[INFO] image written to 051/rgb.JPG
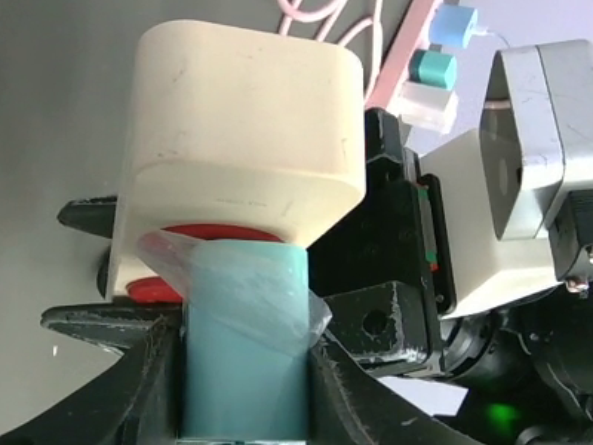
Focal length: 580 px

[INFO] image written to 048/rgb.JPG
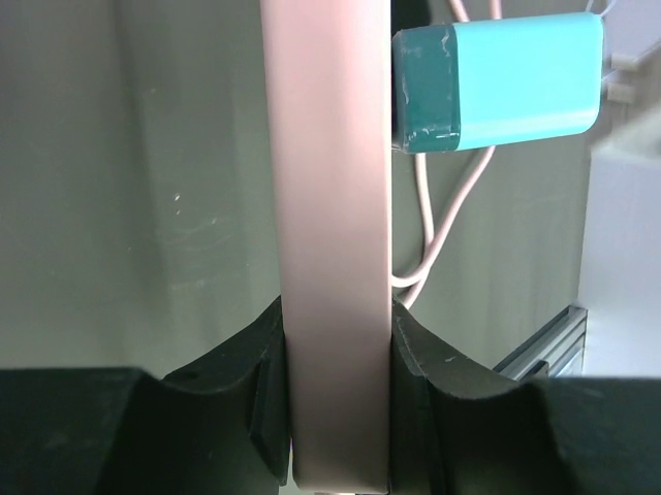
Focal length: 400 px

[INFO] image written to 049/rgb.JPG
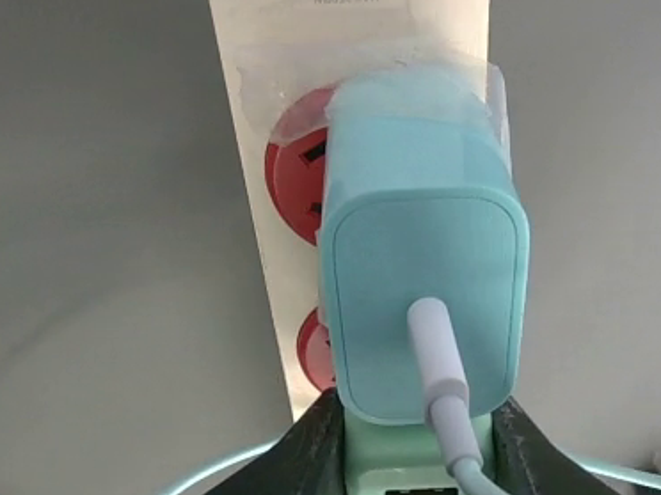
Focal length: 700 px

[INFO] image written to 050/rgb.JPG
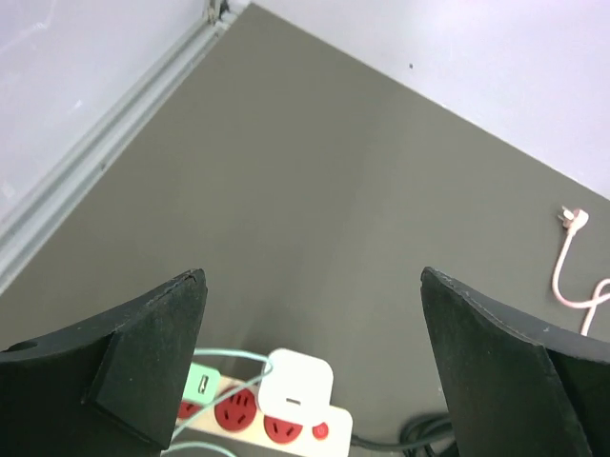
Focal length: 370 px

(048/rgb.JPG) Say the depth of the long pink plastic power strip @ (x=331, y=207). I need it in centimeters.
9.0 cm.
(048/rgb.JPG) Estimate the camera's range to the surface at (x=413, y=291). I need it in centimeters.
31.6 cm.
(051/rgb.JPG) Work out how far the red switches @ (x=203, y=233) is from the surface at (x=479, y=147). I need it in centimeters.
9.7 cm.
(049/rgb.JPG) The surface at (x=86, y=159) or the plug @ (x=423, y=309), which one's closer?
The plug @ (x=423, y=309).
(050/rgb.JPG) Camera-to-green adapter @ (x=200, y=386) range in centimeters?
28.1 cm.
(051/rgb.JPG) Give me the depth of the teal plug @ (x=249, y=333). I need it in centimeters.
12.2 cm.
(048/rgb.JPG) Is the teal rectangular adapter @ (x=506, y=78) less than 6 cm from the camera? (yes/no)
No.
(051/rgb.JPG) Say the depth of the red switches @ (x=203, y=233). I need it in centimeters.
13.0 cm.
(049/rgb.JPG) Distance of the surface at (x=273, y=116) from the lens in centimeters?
13.2 cm.
